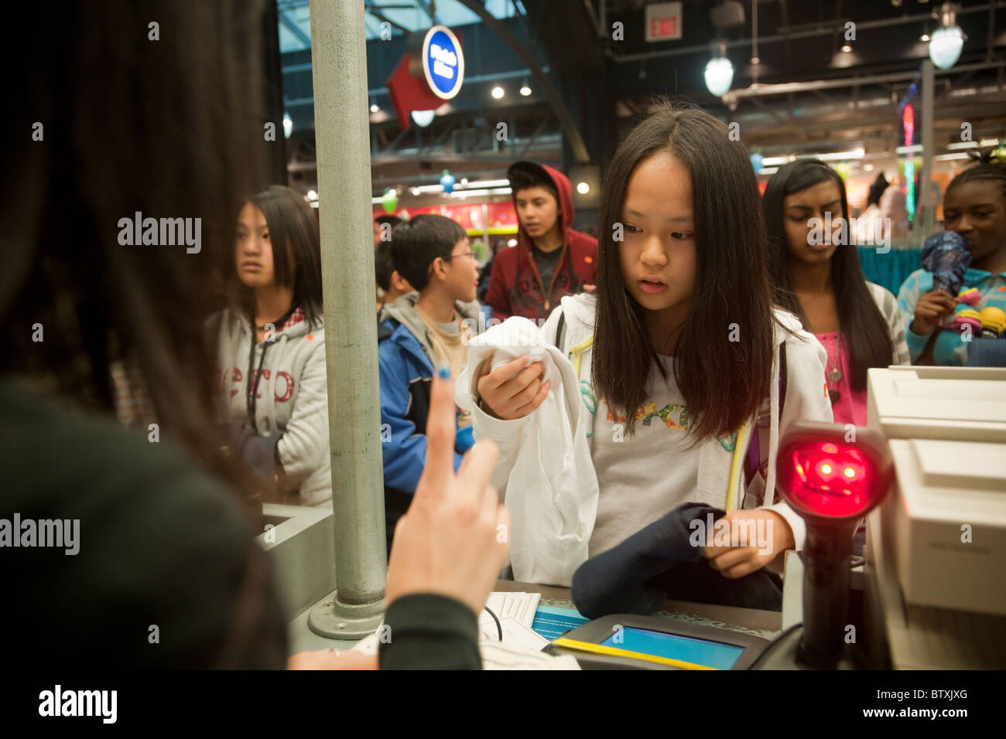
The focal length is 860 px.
Query: Please, the length of the barcode scanner seen at 830,520? In metres, please. A rough figure will do.
Result: 0.16
Query: Check whether the width of the girl with long dark hair seen at 678,343 is under 0.17 m.
Result: no
Query: the girl with long dark hair seen at 678,343 vs the barcode scanner seen at 830,520, which is further away
Result: girl with long dark hair
